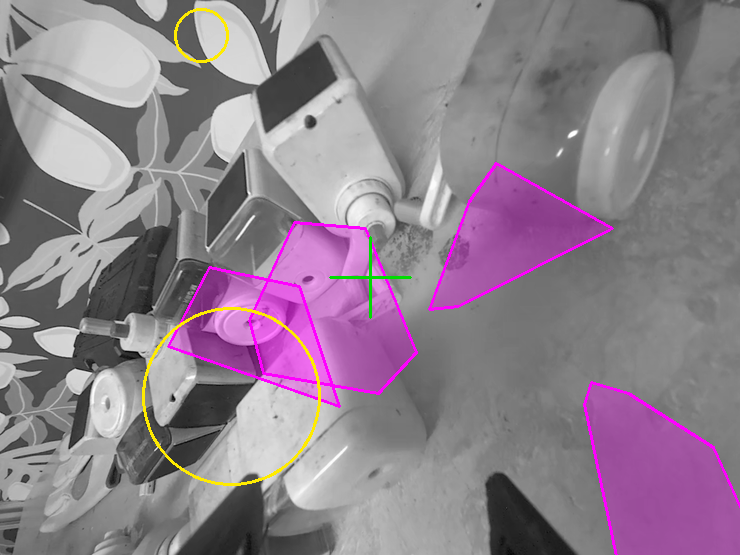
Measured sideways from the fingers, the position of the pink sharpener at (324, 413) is 0.020m left.
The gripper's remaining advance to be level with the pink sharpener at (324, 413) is 0.040m.
